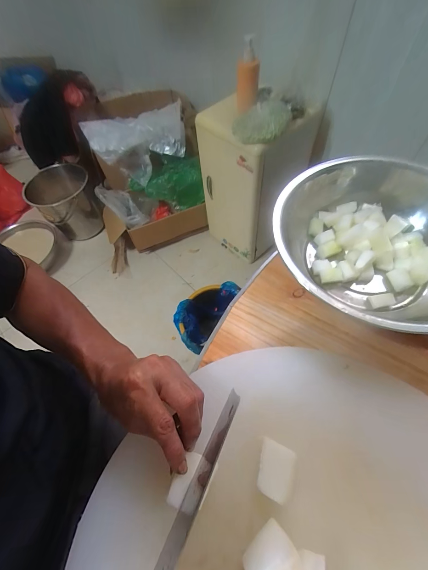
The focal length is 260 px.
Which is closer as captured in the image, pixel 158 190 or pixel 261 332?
pixel 261 332

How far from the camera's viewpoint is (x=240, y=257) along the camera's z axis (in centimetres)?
128.7

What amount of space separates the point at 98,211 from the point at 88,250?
0.236 m

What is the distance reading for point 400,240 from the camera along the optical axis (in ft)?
1.240

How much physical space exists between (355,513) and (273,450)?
86 mm

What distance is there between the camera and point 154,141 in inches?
43.42

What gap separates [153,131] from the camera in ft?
3.381

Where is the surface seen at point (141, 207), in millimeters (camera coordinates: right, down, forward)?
(-392, -419, 1381)

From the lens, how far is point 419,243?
1.216 feet

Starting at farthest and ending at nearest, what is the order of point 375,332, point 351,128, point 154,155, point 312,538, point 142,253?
1. point 142,253
2. point 154,155
3. point 351,128
4. point 375,332
5. point 312,538

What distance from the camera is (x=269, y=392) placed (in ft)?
0.944

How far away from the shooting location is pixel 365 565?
0.216 metres

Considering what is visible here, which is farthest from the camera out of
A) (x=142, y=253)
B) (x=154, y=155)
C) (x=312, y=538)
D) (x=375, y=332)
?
(x=142, y=253)

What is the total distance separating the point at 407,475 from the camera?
243mm

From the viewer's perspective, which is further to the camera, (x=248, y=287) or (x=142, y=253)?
(x=142, y=253)

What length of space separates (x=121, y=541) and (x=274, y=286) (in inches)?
13.11

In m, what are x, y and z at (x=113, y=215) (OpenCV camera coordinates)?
(-0.544, -0.376, 1.385)

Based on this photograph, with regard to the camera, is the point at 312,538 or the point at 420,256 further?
the point at 420,256

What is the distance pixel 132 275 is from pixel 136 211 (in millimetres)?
313

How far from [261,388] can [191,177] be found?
1.165 meters

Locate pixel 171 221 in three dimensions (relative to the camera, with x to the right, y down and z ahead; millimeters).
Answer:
(-219, -322, 1306)

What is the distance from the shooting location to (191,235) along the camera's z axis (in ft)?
4.403

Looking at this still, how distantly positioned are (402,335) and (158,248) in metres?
1.170
